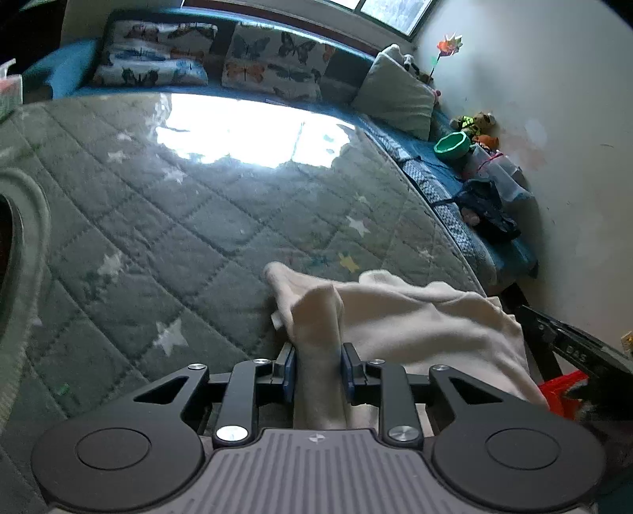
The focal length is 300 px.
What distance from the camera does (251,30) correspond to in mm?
1146

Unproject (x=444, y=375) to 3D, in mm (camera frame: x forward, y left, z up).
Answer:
(88, -42, -33)

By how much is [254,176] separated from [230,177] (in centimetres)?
2.7

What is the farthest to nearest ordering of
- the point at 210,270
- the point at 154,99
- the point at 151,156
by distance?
1. the point at 154,99
2. the point at 151,156
3. the point at 210,270

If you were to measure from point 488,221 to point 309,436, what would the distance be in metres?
1.437

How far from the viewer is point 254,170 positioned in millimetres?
299

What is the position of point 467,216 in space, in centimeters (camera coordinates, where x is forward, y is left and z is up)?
(123.5, -70.0, 29.1)

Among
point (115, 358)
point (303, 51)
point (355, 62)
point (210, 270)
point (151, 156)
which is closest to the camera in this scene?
point (115, 358)

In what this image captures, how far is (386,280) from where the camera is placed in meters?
0.252

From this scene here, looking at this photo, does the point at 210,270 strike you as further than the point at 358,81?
No

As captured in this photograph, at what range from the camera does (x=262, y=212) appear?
0.866ft

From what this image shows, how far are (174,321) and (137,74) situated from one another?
142.5 cm

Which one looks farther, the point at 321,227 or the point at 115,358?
the point at 321,227

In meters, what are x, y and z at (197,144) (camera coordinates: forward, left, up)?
(0.291, 0.139, 0.153)

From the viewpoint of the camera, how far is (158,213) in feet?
0.705

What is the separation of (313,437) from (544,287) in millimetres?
1974

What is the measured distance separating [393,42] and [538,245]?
2.196 meters

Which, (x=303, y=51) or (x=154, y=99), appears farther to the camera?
(x=303, y=51)

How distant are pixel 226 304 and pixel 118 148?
0.225m

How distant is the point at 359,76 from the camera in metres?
1.616

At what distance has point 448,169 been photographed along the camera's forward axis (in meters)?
1.598

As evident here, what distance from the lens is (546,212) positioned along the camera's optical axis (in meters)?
1.397

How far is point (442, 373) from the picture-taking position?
0.089 m
